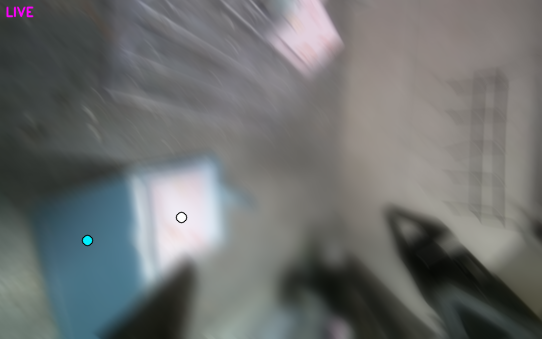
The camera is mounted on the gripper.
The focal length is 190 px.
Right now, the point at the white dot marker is 135 millimeters from the gripper tips.
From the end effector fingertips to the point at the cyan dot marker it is 135 millimeters.
